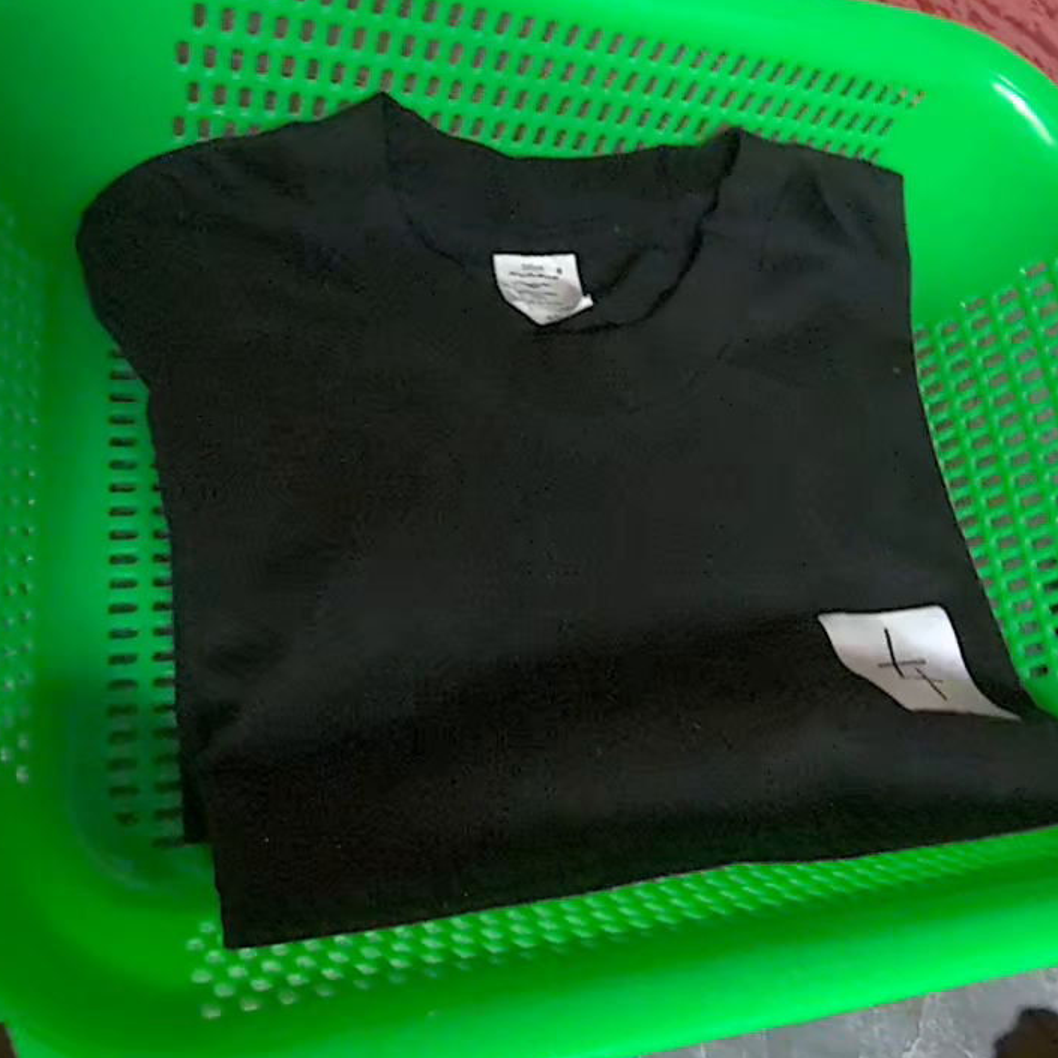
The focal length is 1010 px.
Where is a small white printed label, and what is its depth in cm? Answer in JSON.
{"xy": [893, 646], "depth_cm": 33.6}
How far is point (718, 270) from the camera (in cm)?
36.4
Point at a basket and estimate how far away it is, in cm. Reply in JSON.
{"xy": [123, 2], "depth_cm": 25.9}
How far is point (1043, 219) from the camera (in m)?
0.353
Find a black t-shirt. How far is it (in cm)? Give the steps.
Pixel: (593, 634)
Opposite edges: (532, 158), (667, 872)
Size in the image = sqrt((667 - 532)^2 + (872 - 158)^2) = 727 px
True size: about 21.5 cm
Depth = focal length * true size / size in the image = 1010 * 21.5 / 727 = 29.9 cm
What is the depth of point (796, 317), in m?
0.372
